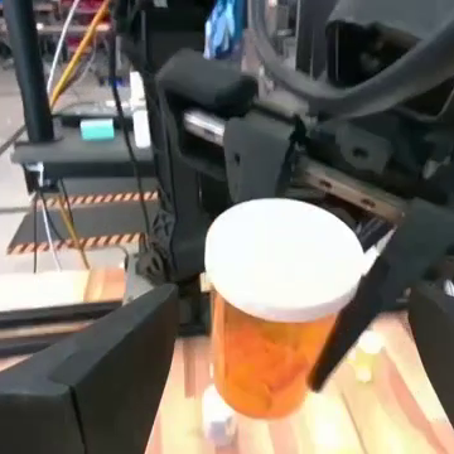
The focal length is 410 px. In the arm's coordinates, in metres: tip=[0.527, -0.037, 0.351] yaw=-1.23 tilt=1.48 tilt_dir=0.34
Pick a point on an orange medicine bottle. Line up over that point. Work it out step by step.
Orange medicine bottle: at (284, 252)
Where the gripper would land: (296, 302)
Gap right in the image ≈ -0.004 m
Gap up in the image ≈ 0.011 m
Image right, in the arm's axes = (cos(yaw), sin(yaw)) = (cos(-1.23), sin(-1.23)) = (0.334, -0.942)
Image up, in the arm's axes = (-sin(yaw), cos(yaw)) = (0.942, 0.334)
Move = gap right × image right + gap up × image up = -0.004 × (0.334, -0.942) + 0.011 × (0.942, 0.334) = (0.009, 0.007) m
Goal = tip + move = (0.527, -0.037) + (0.009, 0.007) = (0.536, -0.030) m
Length of the move = √(0.009² + 0.007²) = 0.011 m
Lined up to begin with (within 0.02 m)? 0.011 < 0.02, so yes
